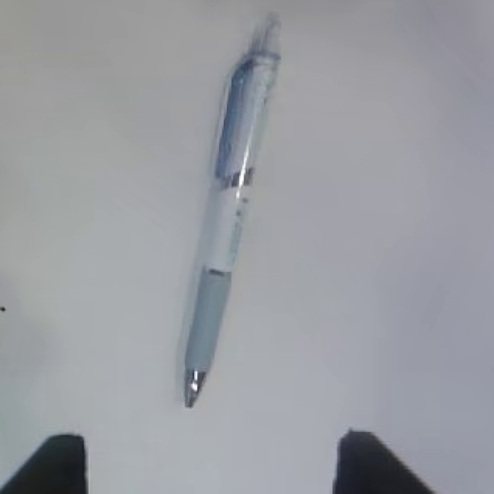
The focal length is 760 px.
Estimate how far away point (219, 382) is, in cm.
30.2
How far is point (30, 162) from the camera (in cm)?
29.8
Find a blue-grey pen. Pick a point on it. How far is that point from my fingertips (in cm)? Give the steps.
Where the fingertips would meet: at (210, 488), depth ≈ 12.0 cm
Blue-grey pen: at (253, 78), depth ≈ 28.4 cm
Ahead = object depth − fingertip depth = 28.4 − 12.0 = 16.4 cm
Right of the fingertips ≈ 1.9 cm
Down from the fingertips ≈ -10.9 cm
Total distance = √(ahead² + right² + down²) = √(16.4² + 1.9² + (-10.9)²) = 19.8 cm
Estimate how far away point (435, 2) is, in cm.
28.5
